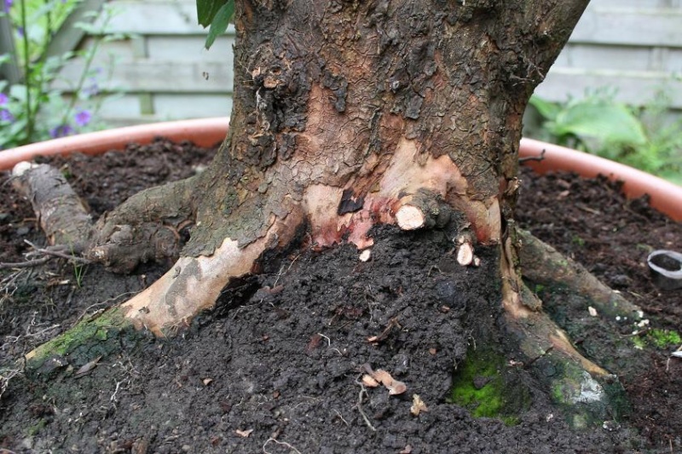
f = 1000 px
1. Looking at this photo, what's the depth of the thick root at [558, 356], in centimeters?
The depth of the thick root at [558, 356] is 62.7 cm.
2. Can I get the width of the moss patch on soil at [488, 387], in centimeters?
The real width of the moss patch on soil at [488, 387] is roughly 3.5 cm.
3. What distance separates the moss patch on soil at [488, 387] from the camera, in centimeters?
In this image, the depth of the moss patch on soil at [488, 387] is roughly 60.4 cm.
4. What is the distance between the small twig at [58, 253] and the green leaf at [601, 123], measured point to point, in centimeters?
As the crow flies, the small twig at [58, 253] to the green leaf at [601, 123] is 84.4 cm.
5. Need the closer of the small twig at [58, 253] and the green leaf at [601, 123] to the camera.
Between the small twig at [58, 253] and the green leaf at [601, 123], the lens is nearest to the small twig.
